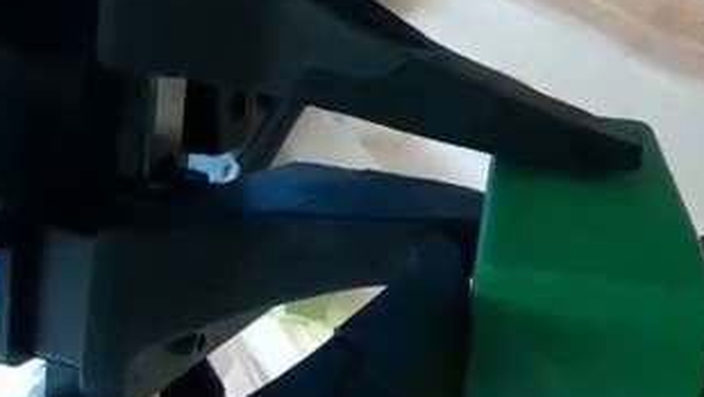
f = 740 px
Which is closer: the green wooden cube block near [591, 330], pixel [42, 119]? The green wooden cube block near [591, 330]
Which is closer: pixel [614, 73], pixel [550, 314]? Pixel [550, 314]
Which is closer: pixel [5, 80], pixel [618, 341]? Pixel [618, 341]
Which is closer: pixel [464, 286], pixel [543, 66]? Pixel [464, 286]
